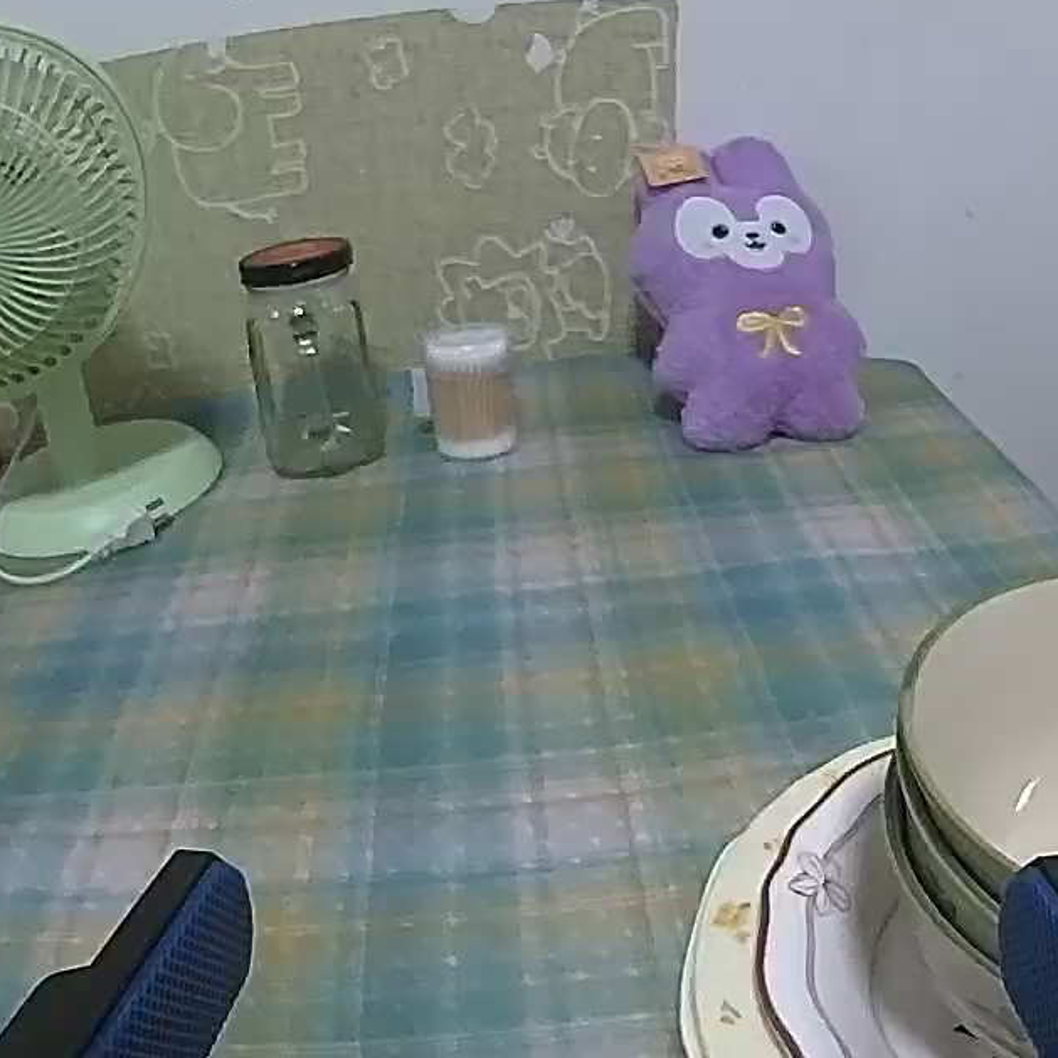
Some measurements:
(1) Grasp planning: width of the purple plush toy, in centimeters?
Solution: 11.7
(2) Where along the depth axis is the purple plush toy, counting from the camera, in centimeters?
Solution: 62.8
